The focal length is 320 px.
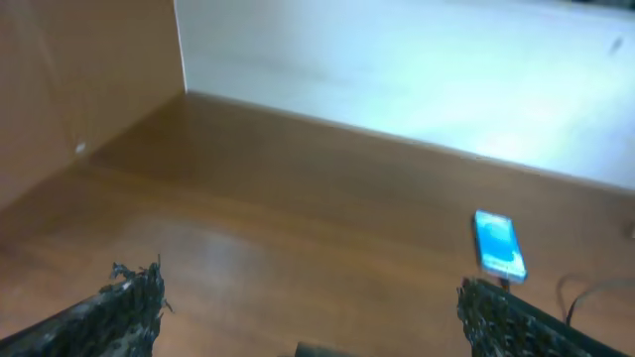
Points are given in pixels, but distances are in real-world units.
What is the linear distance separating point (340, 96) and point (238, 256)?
553 mm

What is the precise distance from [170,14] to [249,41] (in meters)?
0.21

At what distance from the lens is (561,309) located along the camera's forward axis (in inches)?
20.40

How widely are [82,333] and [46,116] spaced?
2.221 feet

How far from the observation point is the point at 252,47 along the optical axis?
33.95 inches

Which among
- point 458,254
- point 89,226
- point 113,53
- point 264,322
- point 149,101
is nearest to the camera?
point 264,322

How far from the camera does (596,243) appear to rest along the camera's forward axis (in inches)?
26.44

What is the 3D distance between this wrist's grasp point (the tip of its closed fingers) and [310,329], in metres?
0.38

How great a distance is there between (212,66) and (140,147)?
34.2cm

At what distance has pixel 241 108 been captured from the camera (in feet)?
3.03

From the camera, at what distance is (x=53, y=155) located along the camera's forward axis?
59.0 centimetres

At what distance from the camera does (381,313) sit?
466mm

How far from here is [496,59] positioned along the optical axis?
76.4cm

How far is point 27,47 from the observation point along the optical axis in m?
0.52

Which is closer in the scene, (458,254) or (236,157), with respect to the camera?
(458,254)

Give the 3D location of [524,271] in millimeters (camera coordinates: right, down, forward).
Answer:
(360, 161, 557)

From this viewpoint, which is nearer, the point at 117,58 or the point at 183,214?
the point at 183,214

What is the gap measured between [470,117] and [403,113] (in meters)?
0.18

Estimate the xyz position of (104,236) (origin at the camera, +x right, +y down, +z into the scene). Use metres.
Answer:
(-0.333, 0.090, 0.498)

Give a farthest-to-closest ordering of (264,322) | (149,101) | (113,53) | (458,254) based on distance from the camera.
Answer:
(149,101) → (113,53) → (458,254) → (264,322)

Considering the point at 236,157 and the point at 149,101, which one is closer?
the point at 236,157

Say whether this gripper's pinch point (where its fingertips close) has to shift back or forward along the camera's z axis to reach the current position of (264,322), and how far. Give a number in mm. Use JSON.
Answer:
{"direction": "forward", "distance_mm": 333}

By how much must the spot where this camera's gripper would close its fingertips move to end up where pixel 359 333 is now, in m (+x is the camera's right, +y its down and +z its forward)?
(0.058, 0.177, 0.341)

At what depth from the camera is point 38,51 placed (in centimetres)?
53.3

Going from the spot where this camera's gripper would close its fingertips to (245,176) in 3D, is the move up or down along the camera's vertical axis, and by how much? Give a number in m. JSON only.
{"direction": "up", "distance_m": 0.040}

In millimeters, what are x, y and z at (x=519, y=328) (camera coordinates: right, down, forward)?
(46, 34, 72)

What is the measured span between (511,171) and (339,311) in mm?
671
